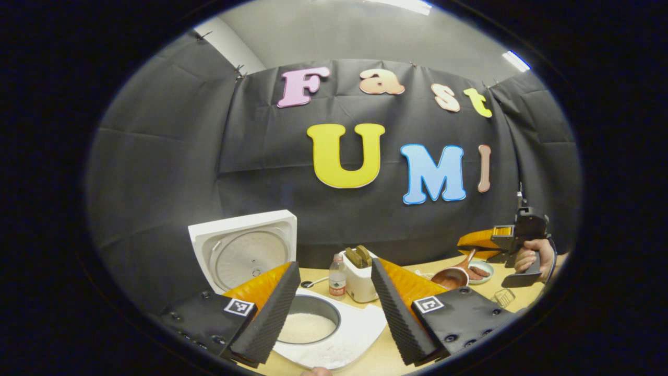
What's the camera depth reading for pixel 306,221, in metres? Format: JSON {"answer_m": 0.778}
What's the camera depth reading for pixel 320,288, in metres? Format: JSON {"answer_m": 0.631}
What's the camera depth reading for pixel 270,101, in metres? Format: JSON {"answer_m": 0.762}
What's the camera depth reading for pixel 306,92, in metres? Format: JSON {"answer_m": 0.753}
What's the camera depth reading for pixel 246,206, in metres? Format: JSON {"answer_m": 0.773}
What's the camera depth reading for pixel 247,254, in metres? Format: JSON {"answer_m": 0.299}
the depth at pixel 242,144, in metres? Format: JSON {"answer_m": 0.767}
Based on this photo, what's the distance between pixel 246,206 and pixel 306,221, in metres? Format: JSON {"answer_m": 0.331}
